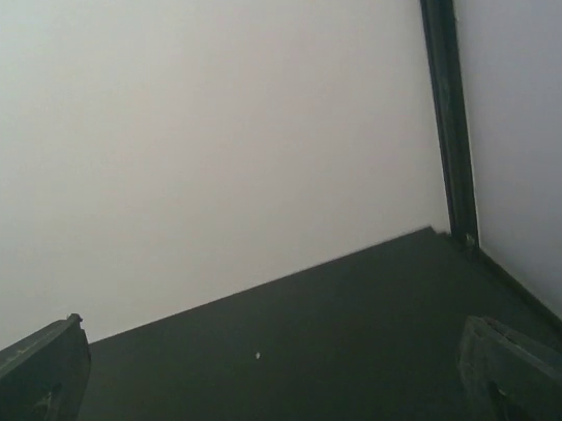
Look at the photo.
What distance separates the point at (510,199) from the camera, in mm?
It's about 515mm away.

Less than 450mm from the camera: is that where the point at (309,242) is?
No

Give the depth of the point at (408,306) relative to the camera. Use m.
I'd say 0.534m.

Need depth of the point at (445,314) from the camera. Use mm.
That's 506mm.

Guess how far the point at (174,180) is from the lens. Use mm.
Roughly 560mm from the viewpoint.

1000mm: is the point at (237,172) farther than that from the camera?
No

